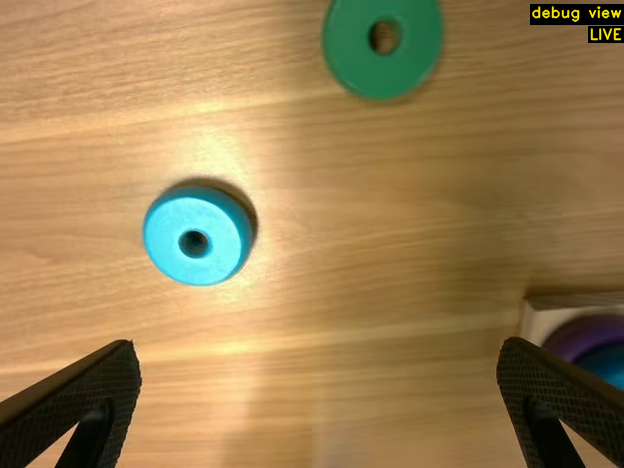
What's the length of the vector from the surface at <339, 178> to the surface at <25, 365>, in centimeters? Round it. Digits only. 27
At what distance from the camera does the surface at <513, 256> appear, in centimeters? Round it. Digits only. 24
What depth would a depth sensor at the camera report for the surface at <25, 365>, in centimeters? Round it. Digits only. 28
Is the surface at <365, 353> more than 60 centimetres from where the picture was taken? No.
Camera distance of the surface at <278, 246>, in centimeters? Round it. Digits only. 24
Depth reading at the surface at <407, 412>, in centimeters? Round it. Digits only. 30
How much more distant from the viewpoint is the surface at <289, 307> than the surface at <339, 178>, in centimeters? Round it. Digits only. 4
